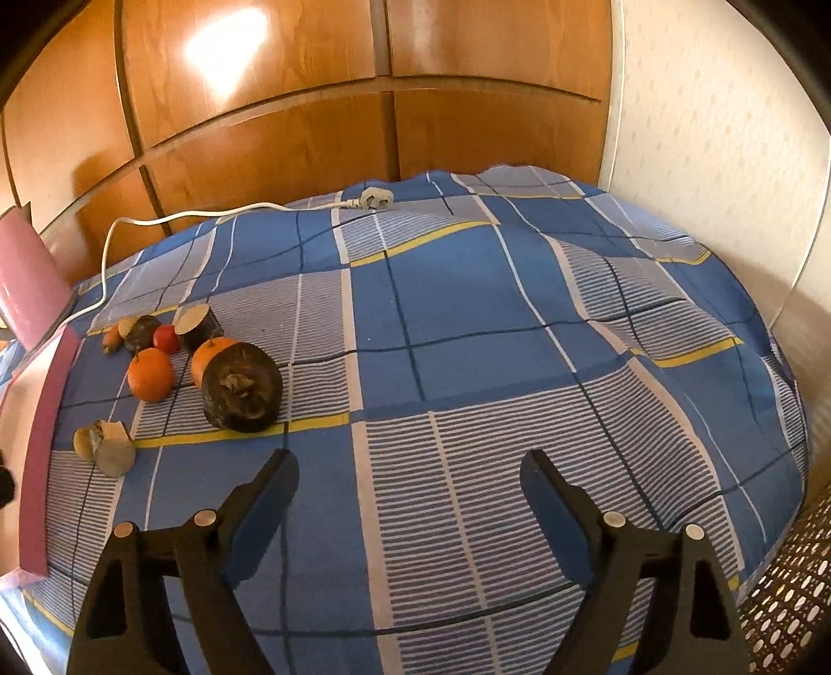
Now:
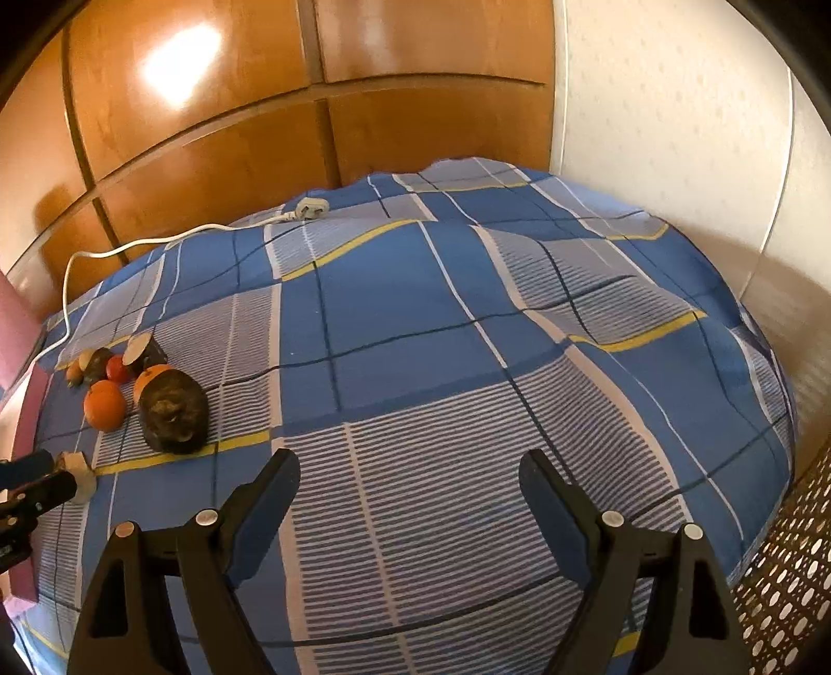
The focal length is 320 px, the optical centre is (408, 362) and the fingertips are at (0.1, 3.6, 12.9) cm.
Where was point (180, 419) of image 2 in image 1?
[252, 395]
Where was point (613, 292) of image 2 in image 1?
[666, 312]
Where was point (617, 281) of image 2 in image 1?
[669, 302]
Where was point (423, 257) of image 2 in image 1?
[496, 259]
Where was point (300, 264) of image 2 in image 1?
[371, 252]
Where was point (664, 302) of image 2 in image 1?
[708, 326]
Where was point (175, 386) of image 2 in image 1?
[248, 361]
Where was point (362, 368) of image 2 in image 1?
[442, 360]
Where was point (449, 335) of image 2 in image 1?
[522, 337]
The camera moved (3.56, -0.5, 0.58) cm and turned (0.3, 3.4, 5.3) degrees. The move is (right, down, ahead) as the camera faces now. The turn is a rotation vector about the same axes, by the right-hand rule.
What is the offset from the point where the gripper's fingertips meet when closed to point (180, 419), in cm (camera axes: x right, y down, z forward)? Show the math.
Match in image 1: (252, 395)
Lens distortion: too large to triangulate
Depth ≈ 13.5 cm
Right of the camera ≈ -12.0 cm
Down from the camera ≈ 3.0 cm
Offset = (right, down, depth) - fingertips = (-12.0, 3.0, 13.5) - (0.1, 3.6, 12.9) = (-12.1, -0.6, 0.6) cm
Between the fingers? no
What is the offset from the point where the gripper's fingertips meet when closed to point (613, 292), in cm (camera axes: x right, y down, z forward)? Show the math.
Match in image 1: (666, 312)
Lens distortion: too large to triangulate
Depth ≈ 18.5 cm
Right of the camera ≈ 14.3 cm
Down from the camera ≈ -4.9 cm
Offset = (right, down, depth) - fingertips = (14.3, -4.9, 18.5) - (0.1, 3.6, 12.9) = (14.2, -8.5, 5.6) cm
Between the fingers? no
